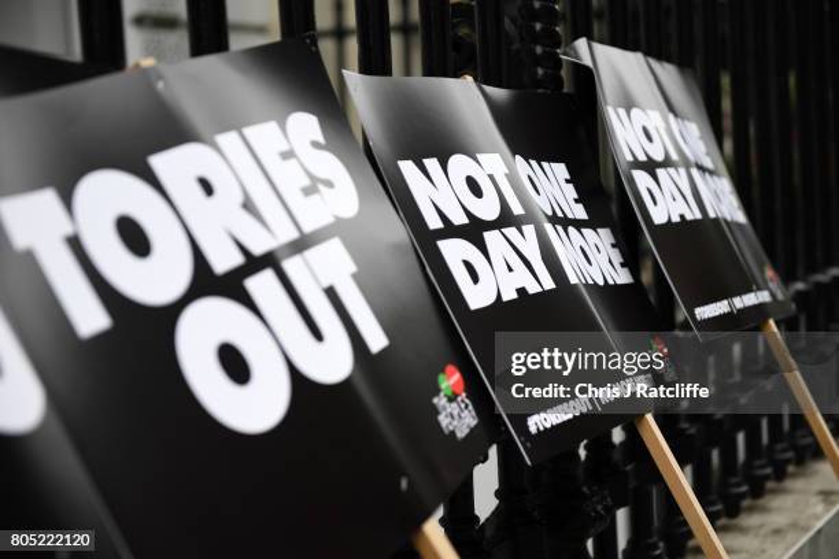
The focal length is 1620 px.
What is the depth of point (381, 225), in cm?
208.9
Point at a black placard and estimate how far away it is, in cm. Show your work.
Position in the image: (506, 221)
Opposite edges: (424, 78), (621, 421)
Size in pixels = √((621 - 424)² + (421 - 78)²) = 396 px
Real size ≈ 57.0 cm
Depth = focal length · real size / size in pixels = 1620 · 57.0 / 396 = 233.2 cm
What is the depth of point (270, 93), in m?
1.99
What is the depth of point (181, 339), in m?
1.73
